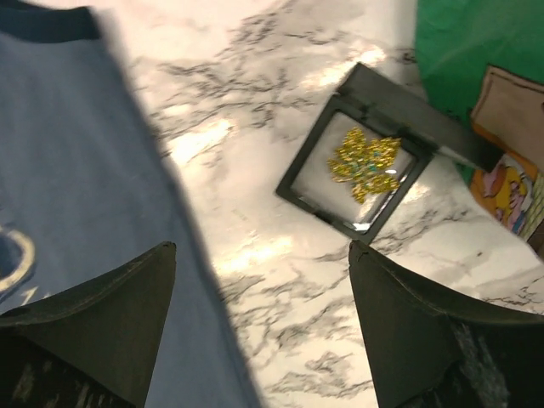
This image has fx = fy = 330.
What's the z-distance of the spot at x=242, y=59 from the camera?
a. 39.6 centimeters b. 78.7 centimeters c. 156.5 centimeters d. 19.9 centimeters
d
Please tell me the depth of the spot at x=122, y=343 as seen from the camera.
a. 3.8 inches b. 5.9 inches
a
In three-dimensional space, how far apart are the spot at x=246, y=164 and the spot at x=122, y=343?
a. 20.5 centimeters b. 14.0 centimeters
b
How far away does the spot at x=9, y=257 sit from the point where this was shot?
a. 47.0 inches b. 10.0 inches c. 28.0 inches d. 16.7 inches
b
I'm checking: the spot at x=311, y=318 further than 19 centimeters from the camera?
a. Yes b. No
a
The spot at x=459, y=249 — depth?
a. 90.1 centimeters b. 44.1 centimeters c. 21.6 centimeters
c
